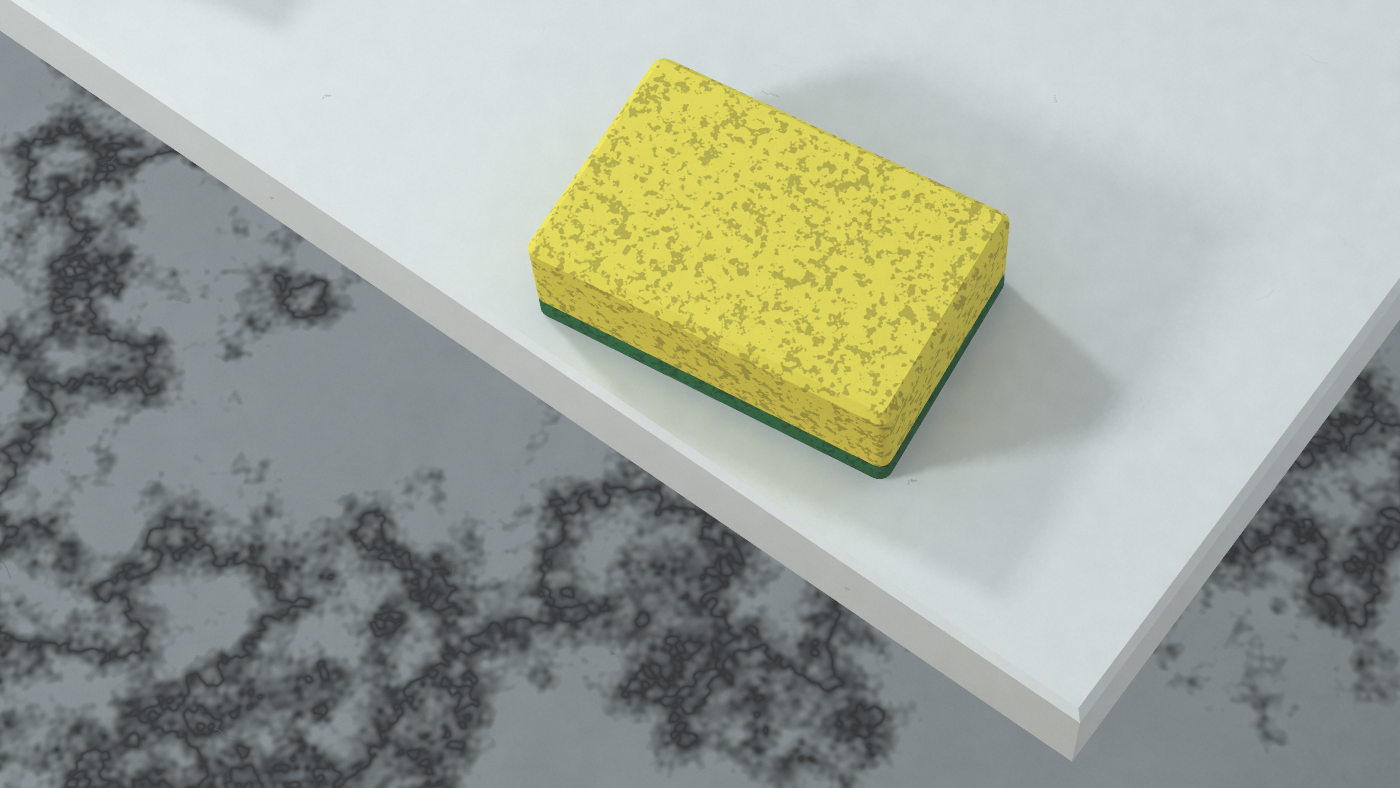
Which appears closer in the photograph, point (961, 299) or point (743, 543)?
point (961, 299)

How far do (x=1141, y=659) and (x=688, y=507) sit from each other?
855mm

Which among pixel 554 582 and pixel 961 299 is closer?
pixel 961 299

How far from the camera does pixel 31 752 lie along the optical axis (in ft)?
4.75

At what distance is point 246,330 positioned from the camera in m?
1.56

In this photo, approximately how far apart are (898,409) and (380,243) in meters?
0.14

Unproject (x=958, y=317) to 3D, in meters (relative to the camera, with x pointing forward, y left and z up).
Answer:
(0.637, -0.060, 0.018)

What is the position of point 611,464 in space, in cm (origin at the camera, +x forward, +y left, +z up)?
(150.7, 4.9, -3.9)

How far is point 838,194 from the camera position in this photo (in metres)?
0.65

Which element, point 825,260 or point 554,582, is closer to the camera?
point 825,260

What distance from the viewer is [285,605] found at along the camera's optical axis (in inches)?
58.22

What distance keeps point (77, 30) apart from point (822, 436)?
231 mm

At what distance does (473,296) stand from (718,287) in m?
0.07

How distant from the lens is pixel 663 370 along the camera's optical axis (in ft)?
2.17

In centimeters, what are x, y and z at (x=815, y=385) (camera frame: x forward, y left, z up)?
(62.5, -2.6, 0.2)

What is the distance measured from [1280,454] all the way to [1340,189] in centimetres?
7.4

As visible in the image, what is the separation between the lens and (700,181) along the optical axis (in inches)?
25.60

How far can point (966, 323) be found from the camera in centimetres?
64.8

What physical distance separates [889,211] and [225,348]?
962 mm

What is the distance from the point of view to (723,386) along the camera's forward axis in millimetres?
649

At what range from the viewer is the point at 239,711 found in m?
1.45
